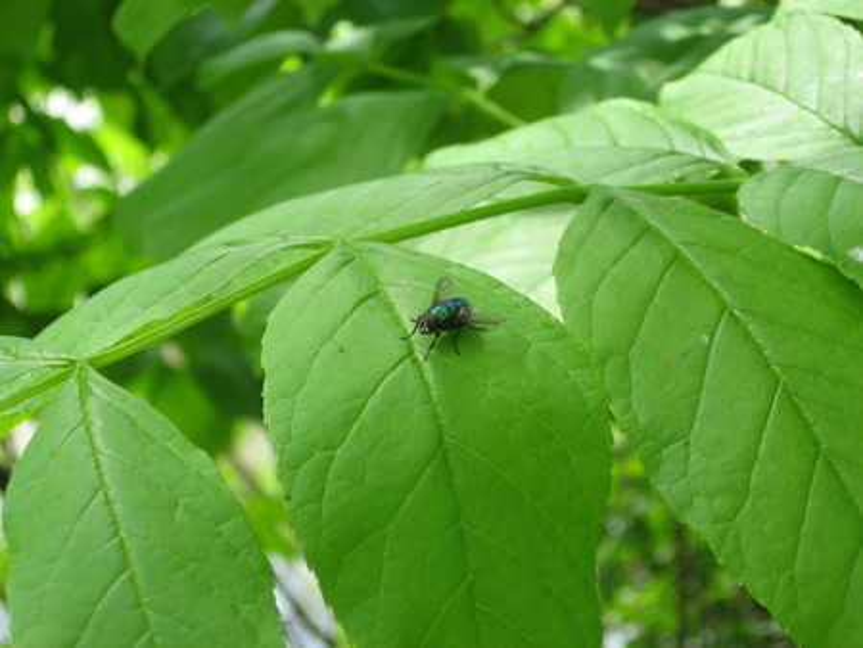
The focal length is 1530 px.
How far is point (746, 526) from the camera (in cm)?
14.9
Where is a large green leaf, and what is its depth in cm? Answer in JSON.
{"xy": [382, 204], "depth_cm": 18.3}
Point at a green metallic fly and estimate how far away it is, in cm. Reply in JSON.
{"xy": [449, 315], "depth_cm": 15.7}
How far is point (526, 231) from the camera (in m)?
0.228
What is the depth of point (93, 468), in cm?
15.3
